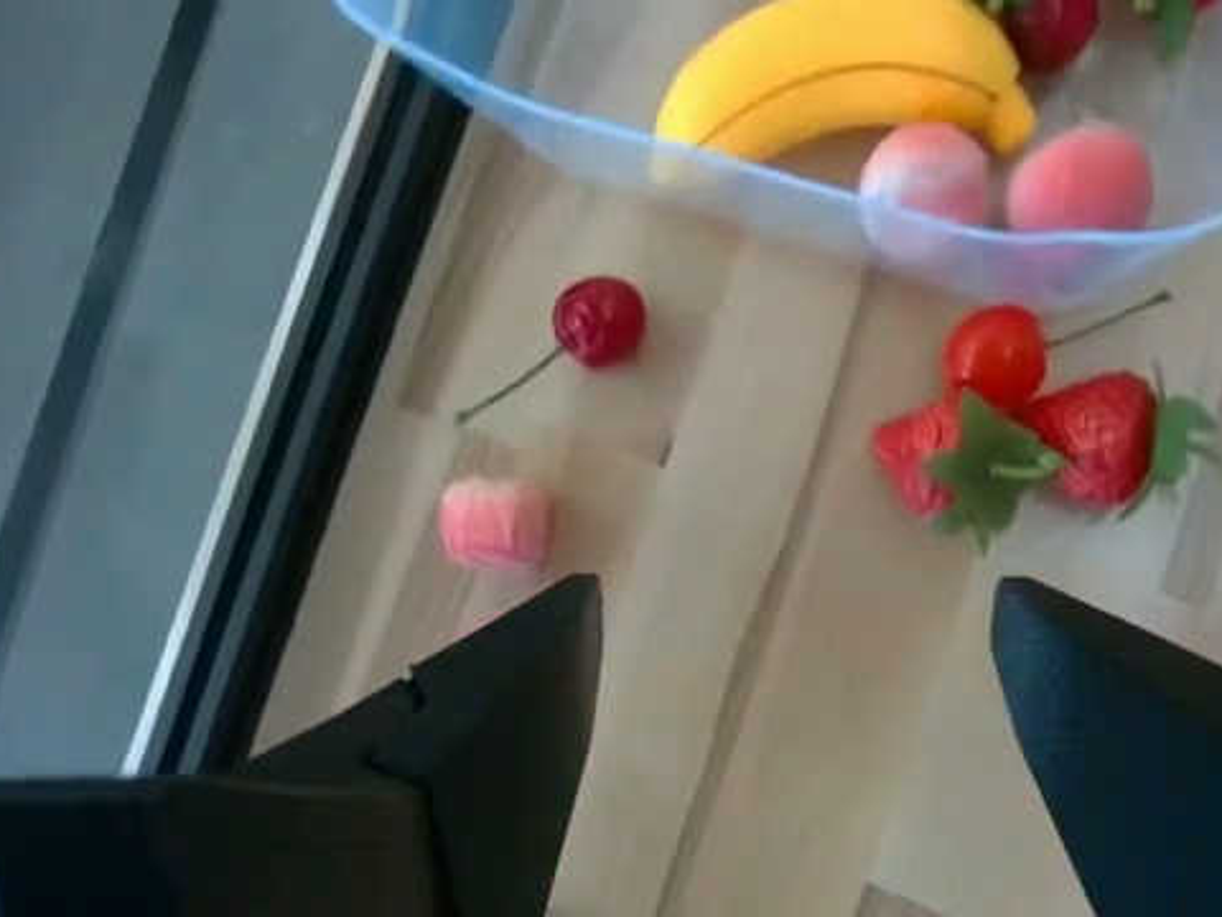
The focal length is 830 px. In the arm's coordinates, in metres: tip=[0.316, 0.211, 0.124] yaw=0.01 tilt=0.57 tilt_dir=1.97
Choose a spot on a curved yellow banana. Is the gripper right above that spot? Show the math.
Curved yellow banana: at (815, 67)
Where the gripper would land: (866, 613)
Offset right in the image: about -0.005 m
Offset up in the image: about 0.130 m
Image right, in the arm's axes = (cos(yaw), sin(yaw)) = (cos(0.01), sin(0.01)) = (1.000, 0.010)
Image up, in the arm's axes = (-sin(yaw), cos(yaw)) = (-0.010, 1.000)
Move = offset right * image right + offset up * image up = -0.005 * (1.000, 0.010) + 0.130 * (-0.010, 1.000) = (-0.006, 0.130) m
Target = tip + move = (0.316, 0.211) + (-0.006, 0.130) = (0.310, 0.341) m
Distance to move = sqrt((-0.006)^2 + 0.130^2) = 0.130 m
Lined up (within 0.02 m)? 0.130 >= 0.02, so no
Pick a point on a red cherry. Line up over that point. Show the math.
Red cherry: at (602, 317)
Where the gripper would land: (866, 613)
Offset right in the image: about -0.064 m
Offset up in the image: about 0.077 m
Image right, in the arm's axes = (cos(yaw), sin(yaw)) = (cos(0.01), sin(0.01)) = (1.000, 0.010)
Image up, in the arm's axes = (-sin(yaw), cos(yaw)) = (-0.010, 1.000)
Move = offset right * image right + offset up * image up = -0.064 * (1.000, 0.010) + 0.077 * (-0.010, 1.000) = (-0.065, 0.076) m
Target = tip + move = (0.316, 0.211) + (-0.065, 0.076) = (0.251, 0.287) m
Distance to move = sqrt((-0.065)^2 + 0.076^2) = 0.100 m
Lined up to begin with (within 0.02 m)? 0.100 >= 0.02, so no
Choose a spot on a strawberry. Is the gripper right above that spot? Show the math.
Strawberry: at (1129, 431)
Where the gripper would land: (866, 613)
Offset right in the image: about 0.061 m
Offset up in the image: about 0.039 m
Image right, in the arm's axes = (cos(yaw), sin(yaw)) = (cos(0.01), sin(0.01)) = (1.000, 0.010)
Image up, in the arm's axes = (-sin(yaw), cos(yaw)) = (-0.010, 1.000)
Move = offset right * image right + offset up * image up = 0.061 * (1.000, 0.010) + 0.039 * (-0.010, 1.000) = (0.061, 0.040) m
Target = tip + move = (0.316, 0.211) + (0.061, 0.040) = (0.377, 0.251) m
Distance to move = sqrt(0.061^2 + 0.040^2) = 0.073 m
Lined up (within 0.02 m)? 0.073 >= 0.02, so no
